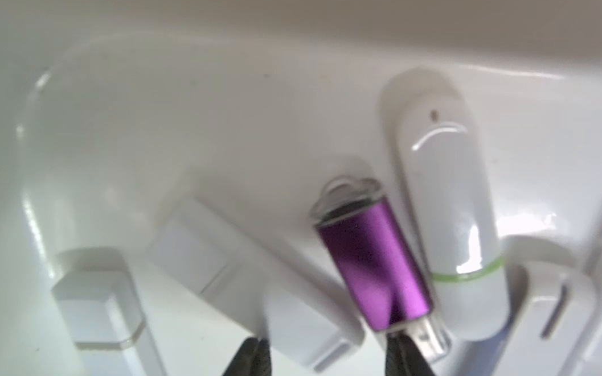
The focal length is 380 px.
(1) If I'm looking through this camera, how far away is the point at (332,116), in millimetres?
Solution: 82 mm
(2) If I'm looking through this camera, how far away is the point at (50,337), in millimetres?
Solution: 130 mm
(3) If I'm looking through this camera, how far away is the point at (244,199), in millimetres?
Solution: 97 mm
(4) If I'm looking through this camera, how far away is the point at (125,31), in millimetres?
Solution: 80 mm
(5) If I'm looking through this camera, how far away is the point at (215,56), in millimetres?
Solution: 81 mm
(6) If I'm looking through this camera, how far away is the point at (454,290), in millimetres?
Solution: 95 mm
